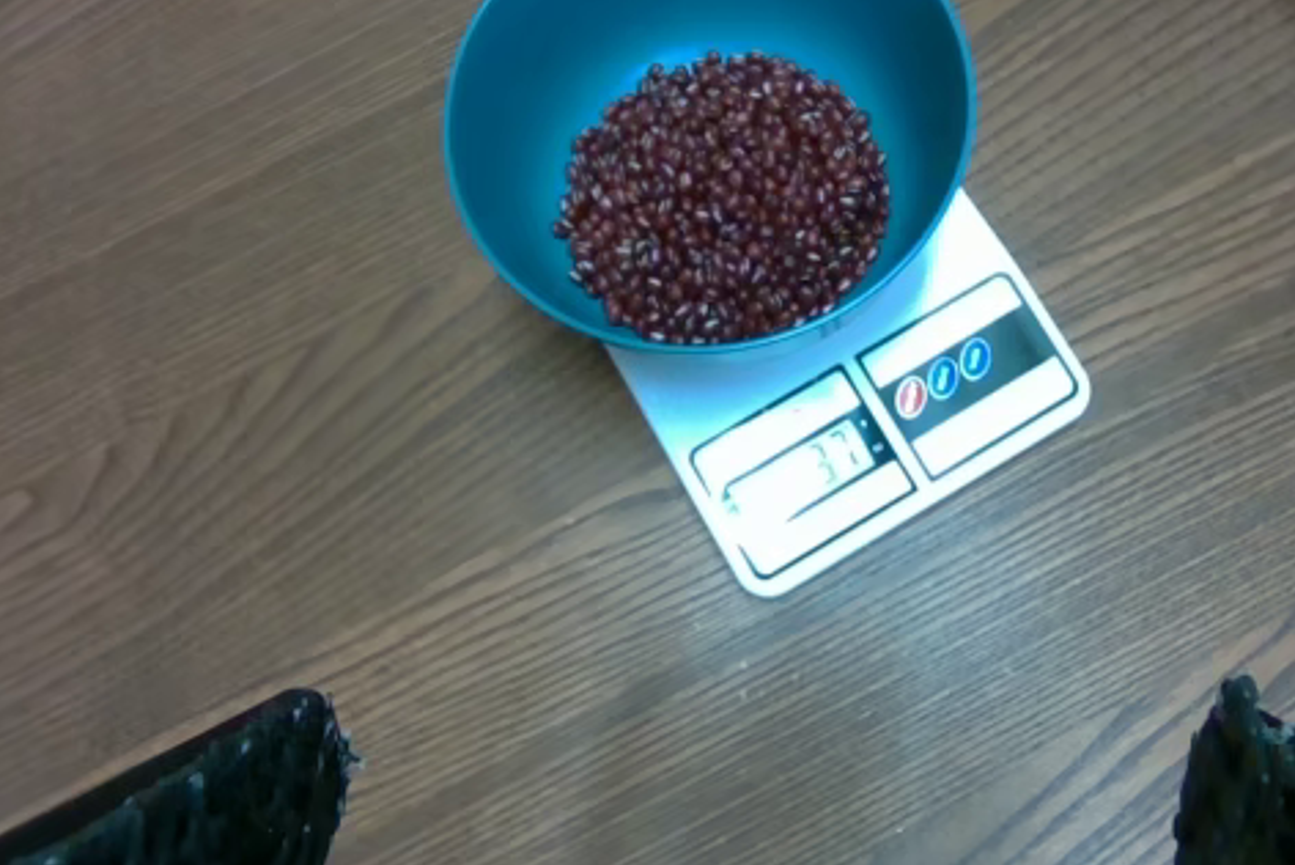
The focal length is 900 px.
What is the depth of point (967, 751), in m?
0.323
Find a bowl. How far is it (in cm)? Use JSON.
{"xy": [613, 1], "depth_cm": 32.4}
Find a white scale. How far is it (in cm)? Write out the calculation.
Location: (824, 435)
Edge pixels: (684, 480), (1028, 285)
Span in pixels = √((1028 − 684)² + (480 − 285)²) = 395 px
Actual span ≈ 15.1 cm
Distance from the camera = focal length × actual span ÷ span in pixels = 900 × 15.1 ÷ 395 = 34.4 cm
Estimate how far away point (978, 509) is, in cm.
34.3
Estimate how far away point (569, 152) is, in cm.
34.0
